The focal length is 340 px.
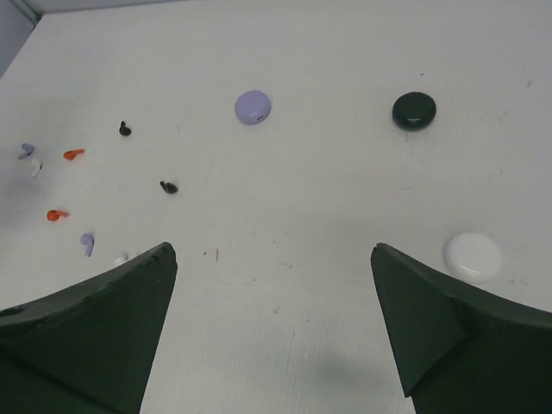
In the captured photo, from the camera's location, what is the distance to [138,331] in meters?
0.109

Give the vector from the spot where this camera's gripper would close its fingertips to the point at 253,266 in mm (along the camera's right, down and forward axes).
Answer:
(-26, 48, 231)

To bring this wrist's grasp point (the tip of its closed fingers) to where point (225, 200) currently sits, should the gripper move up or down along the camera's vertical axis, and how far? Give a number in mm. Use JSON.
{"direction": "up", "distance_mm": 29}

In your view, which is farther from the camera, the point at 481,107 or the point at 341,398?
the point at 481,107

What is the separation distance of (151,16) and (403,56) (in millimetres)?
484

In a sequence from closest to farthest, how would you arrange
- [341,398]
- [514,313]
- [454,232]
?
[514,313] < [341,398] < [454,232]

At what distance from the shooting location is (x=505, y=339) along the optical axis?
64 mm

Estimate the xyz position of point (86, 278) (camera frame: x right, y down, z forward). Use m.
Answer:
(-0.248, 0.090, 0.434)

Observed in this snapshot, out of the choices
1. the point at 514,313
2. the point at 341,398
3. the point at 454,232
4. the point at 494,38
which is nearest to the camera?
the point at 514,313

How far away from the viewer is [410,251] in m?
0.343

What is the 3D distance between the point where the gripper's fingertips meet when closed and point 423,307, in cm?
6.8

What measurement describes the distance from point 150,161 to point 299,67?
0.840 feet

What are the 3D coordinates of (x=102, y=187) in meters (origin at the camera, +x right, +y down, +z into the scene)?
(-0.257, -0.032, 0.490)

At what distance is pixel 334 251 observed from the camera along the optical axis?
364 mm

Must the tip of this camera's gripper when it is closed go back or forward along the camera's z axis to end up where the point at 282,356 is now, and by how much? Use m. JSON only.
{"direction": "forward", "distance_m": 0.185}

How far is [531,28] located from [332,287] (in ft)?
1.330

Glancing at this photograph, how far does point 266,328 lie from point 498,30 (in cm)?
46.5

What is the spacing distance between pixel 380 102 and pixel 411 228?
174 mm

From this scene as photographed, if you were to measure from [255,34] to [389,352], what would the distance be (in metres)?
0.493

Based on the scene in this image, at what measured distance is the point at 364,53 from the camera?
1.527 feet

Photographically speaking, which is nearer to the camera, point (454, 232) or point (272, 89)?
point (454, 232)

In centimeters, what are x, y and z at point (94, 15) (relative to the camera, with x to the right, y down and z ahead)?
(-38.5, -40.9, 69.9)

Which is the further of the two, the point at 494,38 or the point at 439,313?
the point at 494,38

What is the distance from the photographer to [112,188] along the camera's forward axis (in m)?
0.484

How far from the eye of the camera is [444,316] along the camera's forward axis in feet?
0.285

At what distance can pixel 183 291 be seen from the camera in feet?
1.281

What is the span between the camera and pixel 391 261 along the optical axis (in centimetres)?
12.5
